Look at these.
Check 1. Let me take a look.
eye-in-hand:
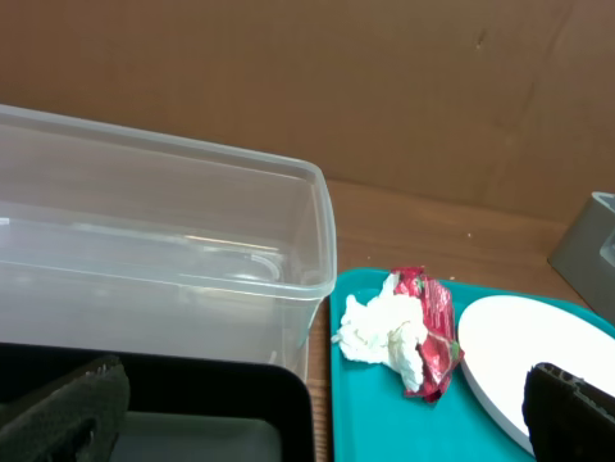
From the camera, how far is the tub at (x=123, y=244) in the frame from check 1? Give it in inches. 15.5 inches
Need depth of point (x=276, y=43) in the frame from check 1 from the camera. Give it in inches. 20.9 inches
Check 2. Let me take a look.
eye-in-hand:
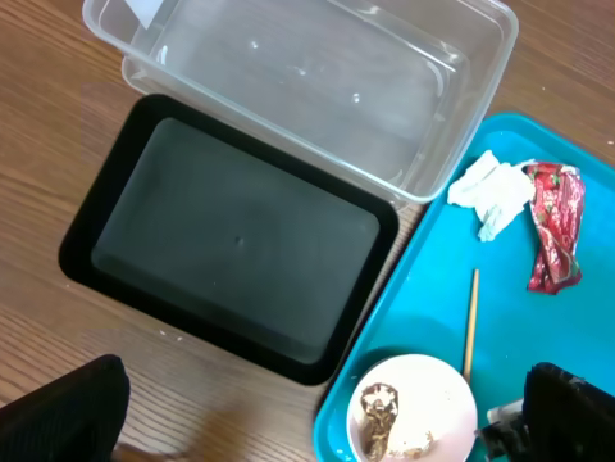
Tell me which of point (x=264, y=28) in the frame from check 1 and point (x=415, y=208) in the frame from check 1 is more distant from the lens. Point (x=415, y=208) in the frame from check 1
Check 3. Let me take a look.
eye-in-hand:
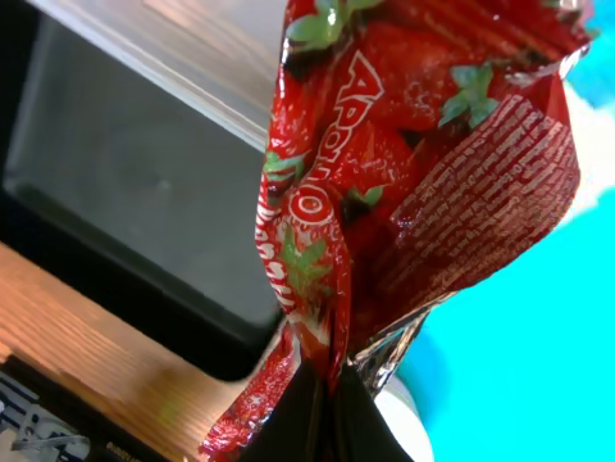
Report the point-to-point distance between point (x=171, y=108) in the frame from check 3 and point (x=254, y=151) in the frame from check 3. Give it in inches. 2.6 inches
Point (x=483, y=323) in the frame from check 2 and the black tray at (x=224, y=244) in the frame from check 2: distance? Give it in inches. 10.9 inches
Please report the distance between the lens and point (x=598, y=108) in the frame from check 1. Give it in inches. 22.5 inches
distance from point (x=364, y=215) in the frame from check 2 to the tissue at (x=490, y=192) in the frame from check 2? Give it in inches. 5.0 inches
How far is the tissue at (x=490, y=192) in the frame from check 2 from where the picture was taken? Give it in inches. 15.9 inches
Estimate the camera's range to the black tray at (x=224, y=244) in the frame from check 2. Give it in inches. 16.4 inches
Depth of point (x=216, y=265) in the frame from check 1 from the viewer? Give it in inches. 15.5 inches
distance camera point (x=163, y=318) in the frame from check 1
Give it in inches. 12.8 inches
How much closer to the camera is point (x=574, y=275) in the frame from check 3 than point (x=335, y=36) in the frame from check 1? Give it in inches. 10.5 inches
